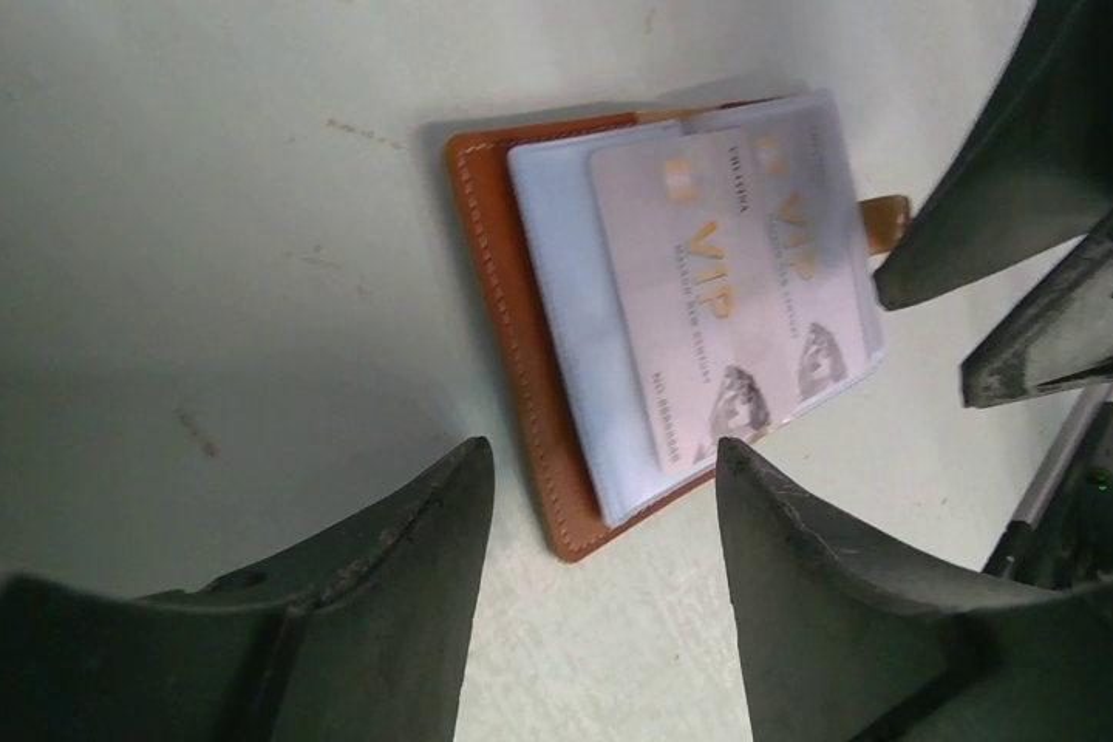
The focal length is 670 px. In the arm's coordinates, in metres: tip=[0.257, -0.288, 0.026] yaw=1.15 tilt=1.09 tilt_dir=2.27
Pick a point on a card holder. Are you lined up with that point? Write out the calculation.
Card holder: at (578, 532)
Going straight down, the gripper lands at: (564, 449)
Error right in the picture ≈ 0.006 m
Error up in the picture ≈ -0.020 m
Picture right, in the arm's axes = (cos(yaw), sin(yaw)) = (cos(1.15), sin(1.15)) = (0.408, 0.913)
Picture up, in the arm's axes = (-sin(yaw), cos(yaw)) = (-0.913, 0.408)
Move = error right × picture right + error up × picture up = 0.006 × (0.408, 0.913) + (-0.020) × (-0.913, 0.408) = (0.021, -0.003) m
Target = tip + move = (0.257, -0.288) + (0.021, -0.003) = (0.278, -0.291) m
Distance to move = √(0.021² + (-0.003)²) = 0.021 m
Lined up (within 0.02 m)? 0.021 ≥ 0.02, so no
